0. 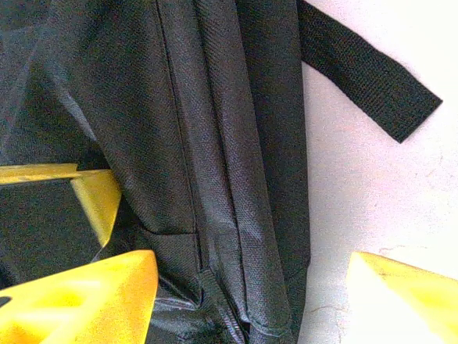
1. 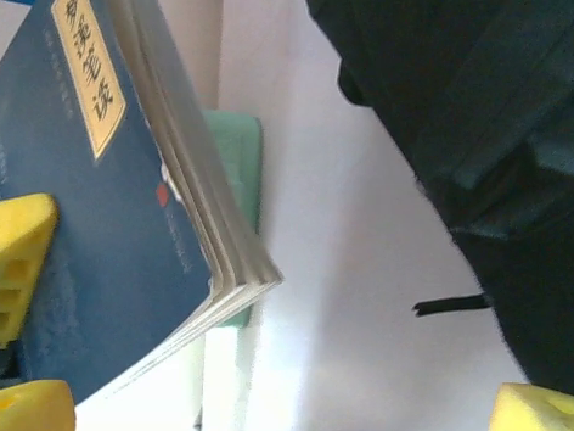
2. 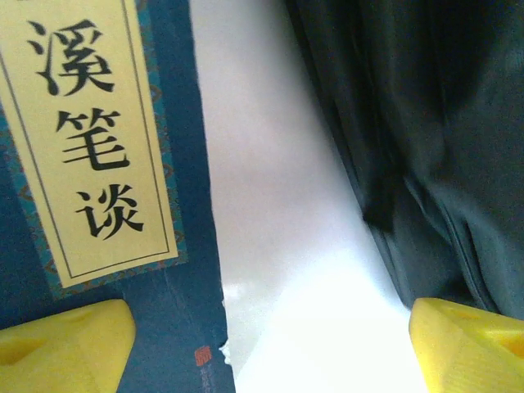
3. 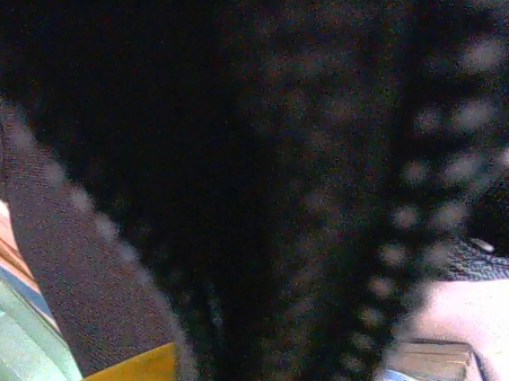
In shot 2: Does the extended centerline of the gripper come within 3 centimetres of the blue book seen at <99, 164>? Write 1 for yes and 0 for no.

0

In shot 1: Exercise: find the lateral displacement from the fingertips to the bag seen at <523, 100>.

right: 8.4 centimetres

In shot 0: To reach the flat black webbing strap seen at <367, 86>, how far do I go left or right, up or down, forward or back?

right: 5.7 centimetres / up: 3.5 centimetres / forward: 8.2 centimetres

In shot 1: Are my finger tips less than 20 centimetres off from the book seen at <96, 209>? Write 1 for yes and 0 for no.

1

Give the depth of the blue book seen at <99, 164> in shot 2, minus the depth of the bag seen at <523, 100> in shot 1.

-8.0 centimetres

